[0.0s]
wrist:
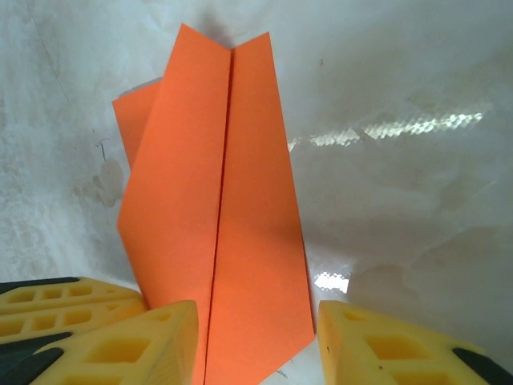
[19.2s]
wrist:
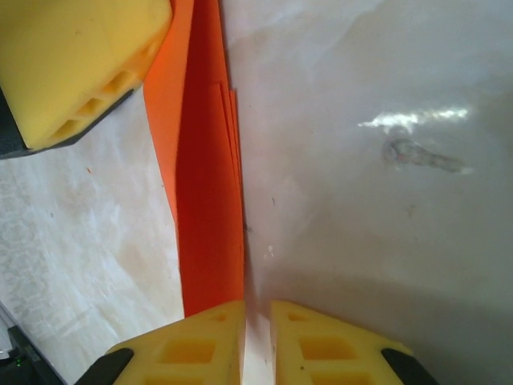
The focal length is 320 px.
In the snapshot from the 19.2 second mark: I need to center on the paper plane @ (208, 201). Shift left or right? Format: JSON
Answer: {"answer": "left"}
